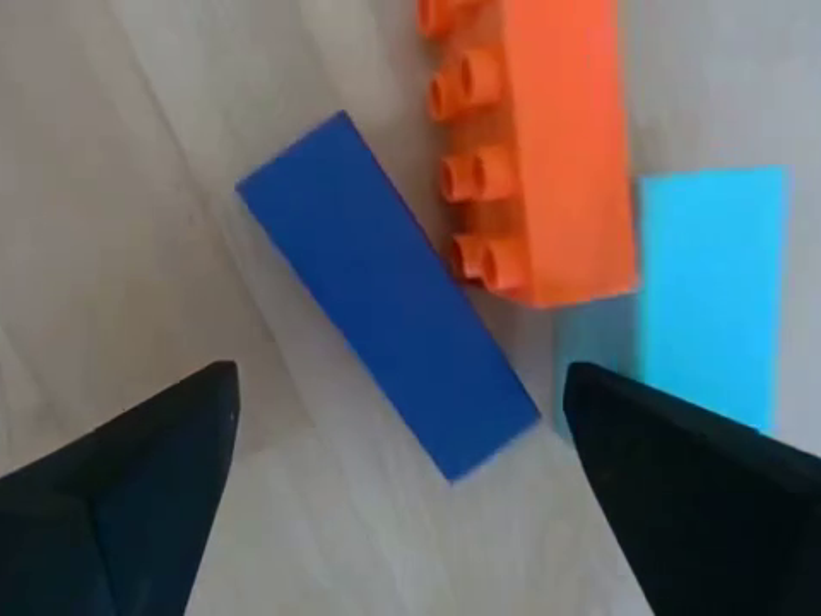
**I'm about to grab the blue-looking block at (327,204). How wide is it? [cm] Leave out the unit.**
2.4

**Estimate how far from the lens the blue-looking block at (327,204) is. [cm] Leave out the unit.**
10.1

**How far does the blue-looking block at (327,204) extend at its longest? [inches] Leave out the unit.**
2.9

